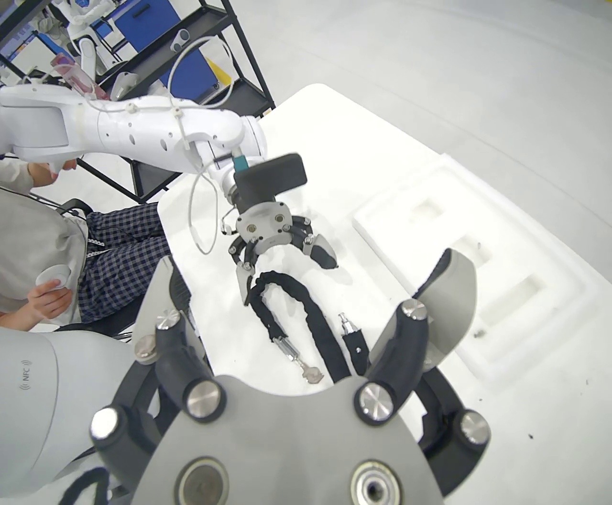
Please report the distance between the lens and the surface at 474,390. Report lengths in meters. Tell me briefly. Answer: From the viewpoint of this photo, the surface at 474,390 is 0.29 meters away.
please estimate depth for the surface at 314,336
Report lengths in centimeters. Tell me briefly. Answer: The distance between the lens and the surface at 314,336 is 37 centimeters.
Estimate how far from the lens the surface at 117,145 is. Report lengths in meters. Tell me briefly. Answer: In this image, the depth of the surface at 117,145 is roughly 0.33 meters.
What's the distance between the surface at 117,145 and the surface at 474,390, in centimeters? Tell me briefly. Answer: Measured in 3D, the distance from the surface at 117,145 to the surface at 474,390 is 62 centimeters.
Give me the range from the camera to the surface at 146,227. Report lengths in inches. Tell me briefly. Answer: The depth of the surface at 146,227 is 30 inches.
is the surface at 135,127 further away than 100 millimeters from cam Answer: Yes
